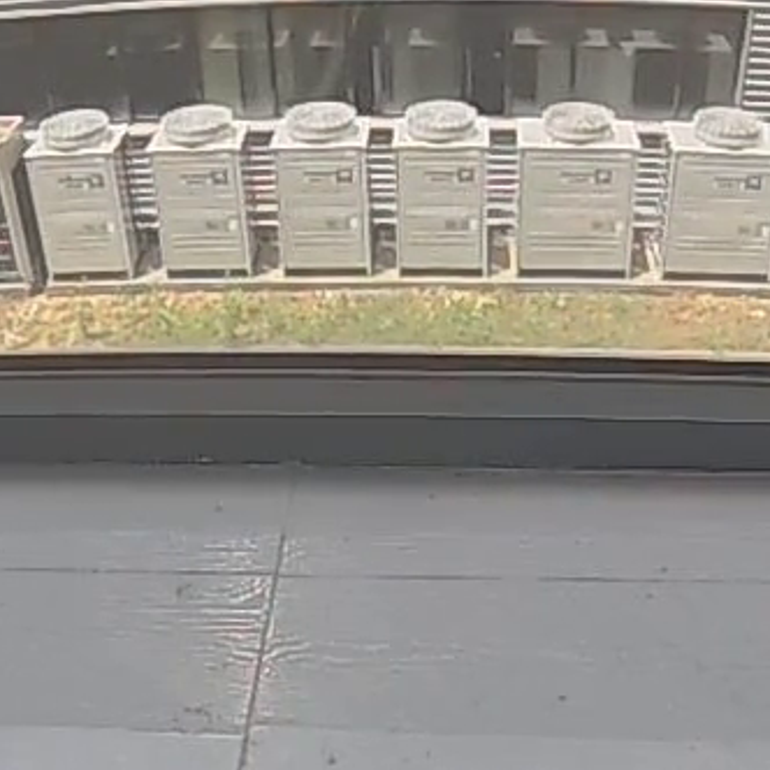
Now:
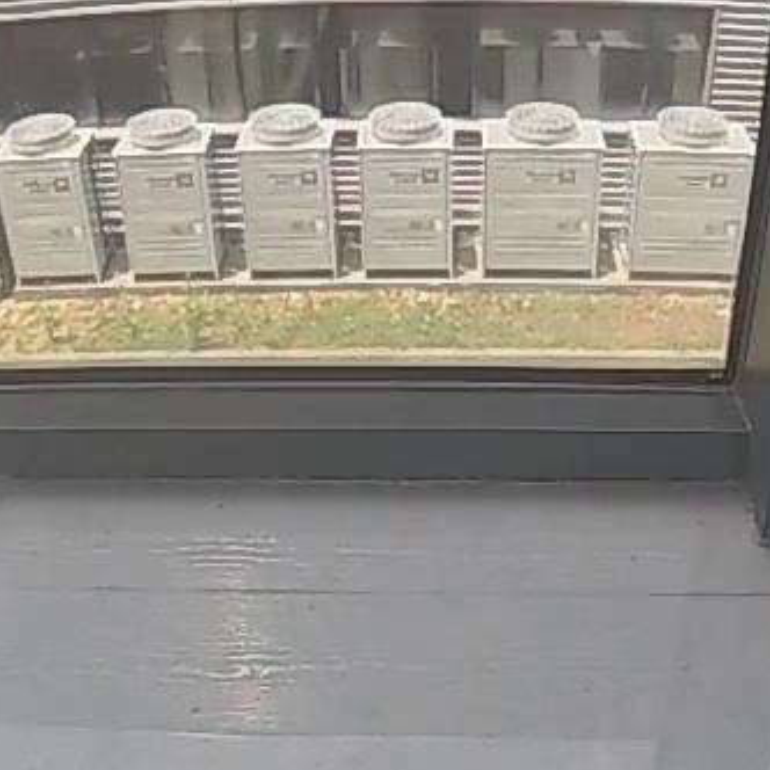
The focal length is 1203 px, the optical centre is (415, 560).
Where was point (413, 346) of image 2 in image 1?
[449, 342]
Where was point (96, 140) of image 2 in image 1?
[130, 136]
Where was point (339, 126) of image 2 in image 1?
[374, 124]
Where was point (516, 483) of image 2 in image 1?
[551, 480]
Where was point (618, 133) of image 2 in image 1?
[652, 133]
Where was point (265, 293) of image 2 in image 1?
[299, 290]
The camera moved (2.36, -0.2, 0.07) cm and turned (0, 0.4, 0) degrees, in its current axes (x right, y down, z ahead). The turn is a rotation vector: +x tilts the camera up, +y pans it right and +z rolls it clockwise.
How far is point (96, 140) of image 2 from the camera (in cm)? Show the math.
Match in image 1: (130, 136)
Lens distortion: too large to triangulate
Estimated depth ≈ 98.4 cm
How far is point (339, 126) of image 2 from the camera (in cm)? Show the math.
Match in image 1: (374, 124)
Lens distortion: too large to triangulate
Estimated depth ≈ 97.3 cm
